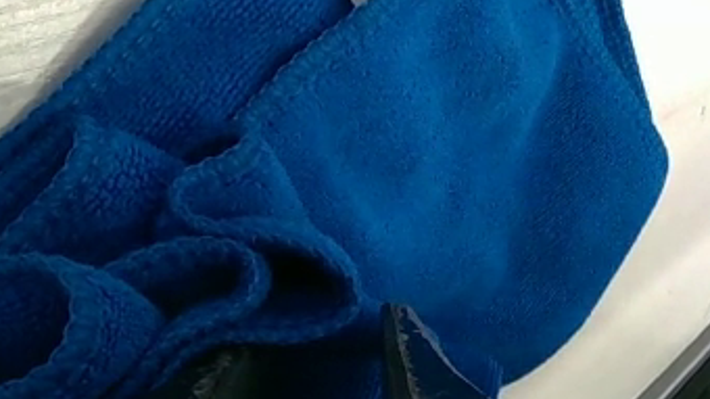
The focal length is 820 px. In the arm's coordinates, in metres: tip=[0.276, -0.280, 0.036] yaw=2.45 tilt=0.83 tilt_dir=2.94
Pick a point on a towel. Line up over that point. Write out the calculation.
Towel: pixel (462, 111)
Spot straight below the gripper: (325, 314)
Gap right in the picture ≈ 0.056 m
Gap up in the picture ≈ 0.019 m
Picture right, in the arm's axes = (cos(yaw), sin(yaw)) = (cos(2.45), sin(2.45)) = (-0.770, 0.638)
Picture up, in the arm's axes = (-sin(yaw), cos(yaw)) = (-0.638, -0.770)
Move = gap right · picture right + gap up · picture up = 0.056 · (-0.770, 0.638) + 0.019 · (-0.638, -0.770) = (-0.055, 0.021) m
Goal = tip + move = (0.276, -0.280) + (-0.055, 0.021) = (0.221, -0.259) m
Distance to move = √((-0.055)² + 0.021²) = 0.059 m
Lined up already (within 0.02 m)? 0.059 ≥ 0.02, so no
